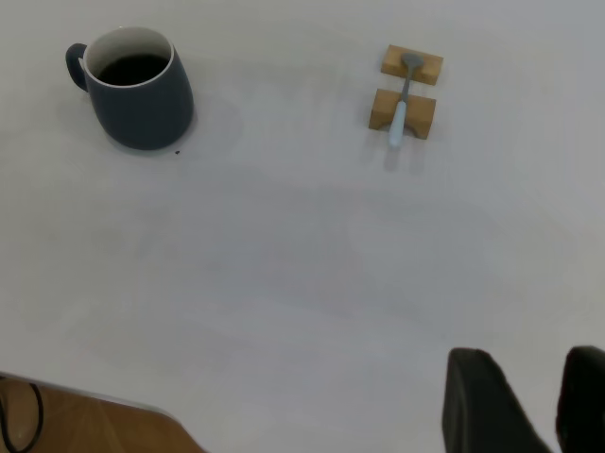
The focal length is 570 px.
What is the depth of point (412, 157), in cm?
56.6
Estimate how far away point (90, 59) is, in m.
0.516
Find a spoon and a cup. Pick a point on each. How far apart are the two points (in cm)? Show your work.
Spoon: pixel (400, 111), depth ≈ 54.9 cm
Cup: pixel (143, 105), depth ≈ 51.0 cm
Gap across the image ≈ 23.4 cm
Depth gap = 54.9 - 51.0 = 3.9 cm
Total distance = √(gap across the image² + depth gap²) = √(23.4² + 3.9²) = 23.7 cm
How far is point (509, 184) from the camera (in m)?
0.554
